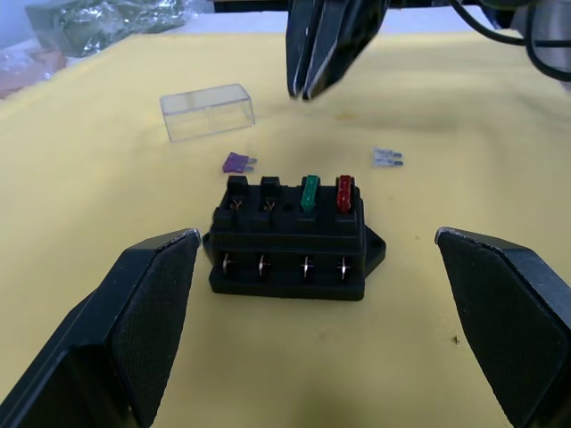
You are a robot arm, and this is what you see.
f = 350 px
Give the pixel coordinates of the green fuse. (Use NOT_FOUND if it's out of view.)
=> x=310, y=191
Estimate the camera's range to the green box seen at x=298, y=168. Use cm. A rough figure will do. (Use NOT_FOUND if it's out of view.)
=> NOT_FOUND
depth from camera for pixel x=304, y=180
Use cm. A rough figure will do.
=> 17cm
The fuse box seen at x=290, y=243 — depth? Use cm. A rough figure will do. (Use NOT_FOUND if it's out of view.)
=> 15cm
